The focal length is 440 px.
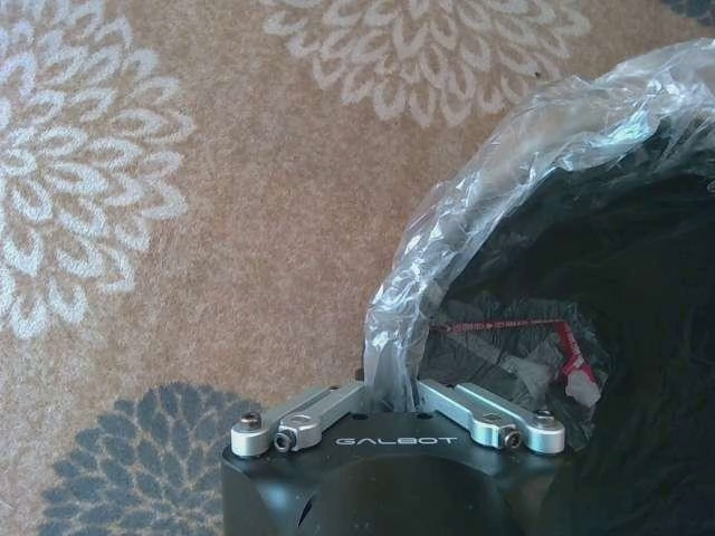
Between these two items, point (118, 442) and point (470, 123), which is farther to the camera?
point (470, 123)

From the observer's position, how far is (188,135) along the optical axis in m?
0.517

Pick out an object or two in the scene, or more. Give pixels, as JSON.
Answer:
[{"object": "red-and-white wrapper", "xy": [571, 348]}]

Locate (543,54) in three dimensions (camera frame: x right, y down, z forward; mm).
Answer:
(246, -295, 583)

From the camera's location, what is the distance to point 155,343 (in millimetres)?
468

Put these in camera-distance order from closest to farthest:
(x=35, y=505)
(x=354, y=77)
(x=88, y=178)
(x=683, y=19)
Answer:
(x=35, y=505)
(x=88, y=178)
(x=354, y=77)
(x=683, y=19)

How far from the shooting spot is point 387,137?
0.538m

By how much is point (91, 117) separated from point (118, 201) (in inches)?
4.37

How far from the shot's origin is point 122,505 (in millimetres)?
436

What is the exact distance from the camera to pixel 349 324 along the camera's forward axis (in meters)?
0.490

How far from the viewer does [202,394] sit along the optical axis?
46.2 cm

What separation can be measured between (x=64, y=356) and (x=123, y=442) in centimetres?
11.0

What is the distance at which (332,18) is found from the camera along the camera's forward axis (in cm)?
56.5

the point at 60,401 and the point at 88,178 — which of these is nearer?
the point at 60,401

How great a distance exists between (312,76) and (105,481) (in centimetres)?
50.7

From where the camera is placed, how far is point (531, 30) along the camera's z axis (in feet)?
1.932

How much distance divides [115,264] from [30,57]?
278mm

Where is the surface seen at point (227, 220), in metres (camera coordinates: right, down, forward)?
(-0.150, -0.062, 0.501)
